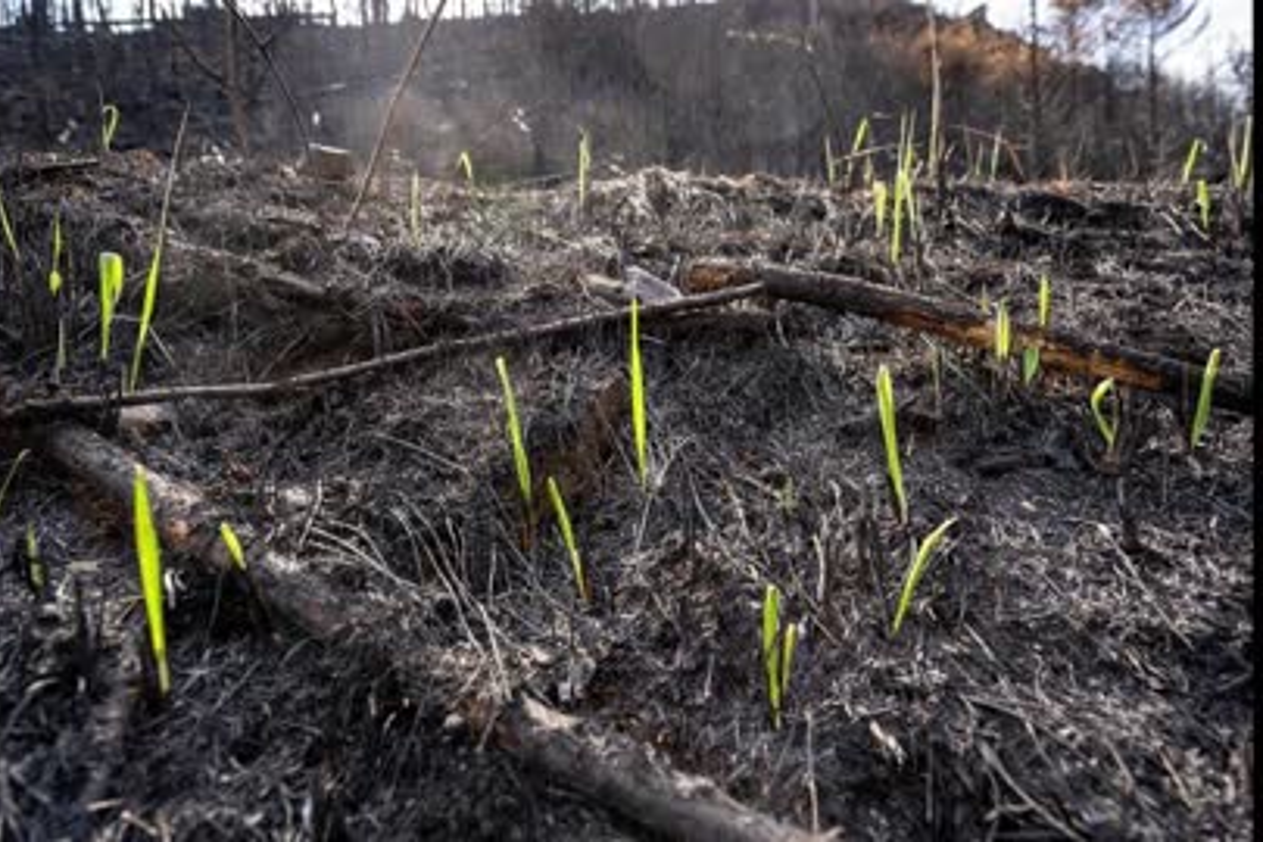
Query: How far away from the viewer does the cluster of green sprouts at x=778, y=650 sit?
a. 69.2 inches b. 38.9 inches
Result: b
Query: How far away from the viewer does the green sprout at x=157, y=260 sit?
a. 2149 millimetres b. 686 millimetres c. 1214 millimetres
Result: c
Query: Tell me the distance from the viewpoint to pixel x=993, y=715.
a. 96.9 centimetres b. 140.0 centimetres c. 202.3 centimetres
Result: a
